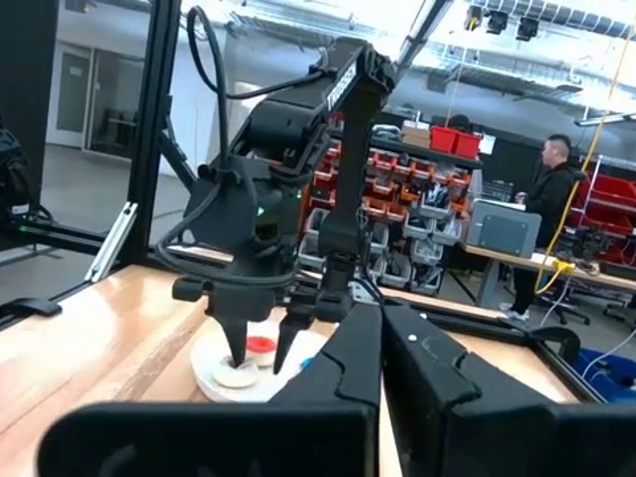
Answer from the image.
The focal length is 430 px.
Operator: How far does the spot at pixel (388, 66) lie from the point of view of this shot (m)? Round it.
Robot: Roughly 0.59 meters.
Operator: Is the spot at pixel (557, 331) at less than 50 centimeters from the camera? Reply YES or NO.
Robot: NO.
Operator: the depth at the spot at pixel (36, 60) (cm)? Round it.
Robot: Roughly 259 centimeters.
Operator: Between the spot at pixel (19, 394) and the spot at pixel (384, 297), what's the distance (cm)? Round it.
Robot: Roughly 56 centimeters.
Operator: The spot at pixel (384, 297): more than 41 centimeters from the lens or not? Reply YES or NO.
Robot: YES.
